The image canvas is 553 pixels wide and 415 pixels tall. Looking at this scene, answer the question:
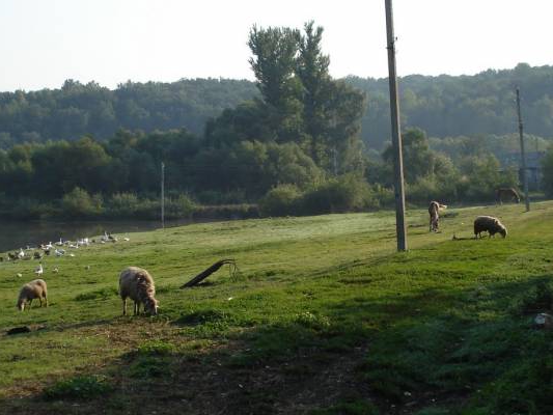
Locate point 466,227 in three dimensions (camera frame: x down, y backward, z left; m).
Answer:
(1.00, -41.54, -9.43)

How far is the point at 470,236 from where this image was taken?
35022mm

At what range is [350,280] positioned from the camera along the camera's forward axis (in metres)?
20.7

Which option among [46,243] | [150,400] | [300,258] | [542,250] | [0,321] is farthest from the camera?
[46,243]

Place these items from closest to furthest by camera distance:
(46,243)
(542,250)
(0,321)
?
(0,321)
(542,250)
(46,243)

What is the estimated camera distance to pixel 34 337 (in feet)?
51.8

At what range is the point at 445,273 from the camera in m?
20.7

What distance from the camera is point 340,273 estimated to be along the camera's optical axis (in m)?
22.6

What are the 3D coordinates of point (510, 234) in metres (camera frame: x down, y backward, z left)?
(1.08, -32.94, -9.23)

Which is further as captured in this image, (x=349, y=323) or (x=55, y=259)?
(x=55, y=259)

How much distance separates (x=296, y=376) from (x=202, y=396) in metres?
1.71

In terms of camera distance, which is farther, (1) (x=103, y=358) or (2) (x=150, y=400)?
(1) (x=103, y=358)

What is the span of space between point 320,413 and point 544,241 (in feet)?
66.6

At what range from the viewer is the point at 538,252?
81.1 ft

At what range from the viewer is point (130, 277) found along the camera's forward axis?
714 inches

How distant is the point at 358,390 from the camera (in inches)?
448

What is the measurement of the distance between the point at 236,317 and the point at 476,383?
17.9 feet

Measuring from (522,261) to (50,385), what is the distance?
49.0ft

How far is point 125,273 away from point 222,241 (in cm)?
3312

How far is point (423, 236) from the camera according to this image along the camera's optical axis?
124 ft

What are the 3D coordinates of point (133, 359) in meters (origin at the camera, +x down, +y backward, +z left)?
(2.34, -12.77, 2.20)

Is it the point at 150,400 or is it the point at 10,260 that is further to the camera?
the point at 10,260

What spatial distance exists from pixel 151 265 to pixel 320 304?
2090 centimetres
